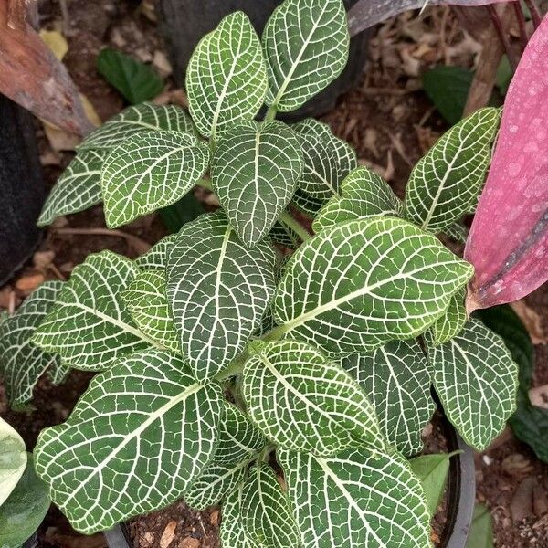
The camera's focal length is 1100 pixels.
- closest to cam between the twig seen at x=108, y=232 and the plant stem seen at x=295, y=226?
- The plant stem sits closer.
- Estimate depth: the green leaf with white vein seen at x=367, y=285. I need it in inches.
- Maybe 16.2 inches.
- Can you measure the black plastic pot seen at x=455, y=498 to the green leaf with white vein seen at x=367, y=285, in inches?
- I get 5.5 inches.
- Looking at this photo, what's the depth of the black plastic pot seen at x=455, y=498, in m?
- Around 0.500 metres.
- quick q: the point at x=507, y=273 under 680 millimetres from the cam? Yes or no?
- yes
